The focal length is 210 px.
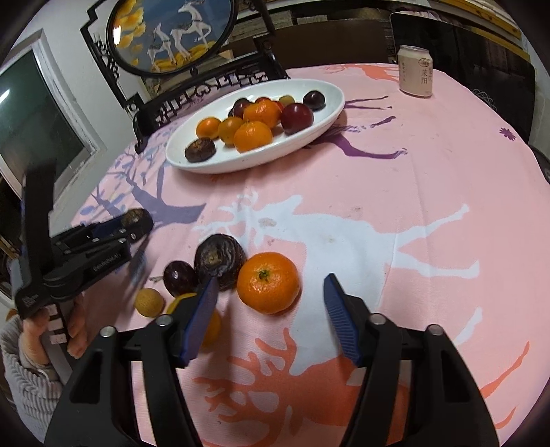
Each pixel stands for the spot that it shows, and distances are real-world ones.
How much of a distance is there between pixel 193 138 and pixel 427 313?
0.358 m

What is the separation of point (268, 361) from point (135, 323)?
0.416ft

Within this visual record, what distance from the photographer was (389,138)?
19.4 centimetres

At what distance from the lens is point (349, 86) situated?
12.22 inches

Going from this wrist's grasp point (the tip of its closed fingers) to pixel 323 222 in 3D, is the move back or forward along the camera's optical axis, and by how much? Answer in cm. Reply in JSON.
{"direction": "forward", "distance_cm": 2.9}

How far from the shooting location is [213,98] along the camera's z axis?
44.2 cm

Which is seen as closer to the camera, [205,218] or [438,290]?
[438,290]

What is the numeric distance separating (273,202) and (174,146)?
0.626ft

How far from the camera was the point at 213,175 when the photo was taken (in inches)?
9.35

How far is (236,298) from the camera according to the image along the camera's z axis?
14.0 centimetres

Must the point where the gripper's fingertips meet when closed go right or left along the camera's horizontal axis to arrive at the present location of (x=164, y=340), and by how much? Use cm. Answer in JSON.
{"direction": "left", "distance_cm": 4.2}

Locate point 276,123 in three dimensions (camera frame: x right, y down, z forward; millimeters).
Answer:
(5, -117, 225)

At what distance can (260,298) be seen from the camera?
11.1 cm

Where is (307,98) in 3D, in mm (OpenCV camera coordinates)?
(48, -172, 250)

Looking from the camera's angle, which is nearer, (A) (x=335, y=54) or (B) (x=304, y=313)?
(B) (x=304, y=313)

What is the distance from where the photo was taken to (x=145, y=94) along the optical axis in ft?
3.627

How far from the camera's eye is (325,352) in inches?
4.03

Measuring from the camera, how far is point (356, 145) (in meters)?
0.201

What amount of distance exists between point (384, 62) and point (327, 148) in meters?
1.006

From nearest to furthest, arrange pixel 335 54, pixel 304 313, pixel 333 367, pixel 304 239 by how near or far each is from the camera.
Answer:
1. pixel 333 367
2. pixel 304 313
3. pixel 304 239
4. pixel 335 54

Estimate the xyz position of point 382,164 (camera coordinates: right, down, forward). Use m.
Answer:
(0.105, -0.057, 0.175)

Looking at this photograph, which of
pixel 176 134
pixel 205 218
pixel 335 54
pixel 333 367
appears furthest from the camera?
pixel 335 54

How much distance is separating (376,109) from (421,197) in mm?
171

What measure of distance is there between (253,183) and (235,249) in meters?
0.087

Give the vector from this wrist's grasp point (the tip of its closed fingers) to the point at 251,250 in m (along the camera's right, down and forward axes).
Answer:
(-0.017, -0.016, 0.031)

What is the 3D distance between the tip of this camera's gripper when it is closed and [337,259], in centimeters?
4.5
